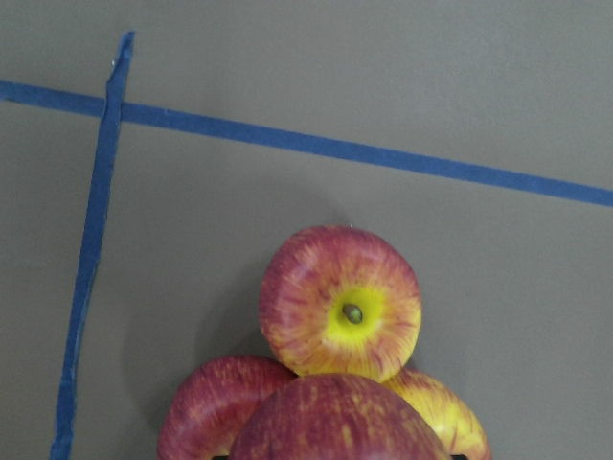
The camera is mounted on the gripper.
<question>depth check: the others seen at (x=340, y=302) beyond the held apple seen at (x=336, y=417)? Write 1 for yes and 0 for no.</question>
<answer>1</answer>
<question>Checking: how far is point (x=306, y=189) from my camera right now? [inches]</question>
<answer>9.1</answer>
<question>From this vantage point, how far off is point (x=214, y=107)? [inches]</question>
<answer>8.8</answer>
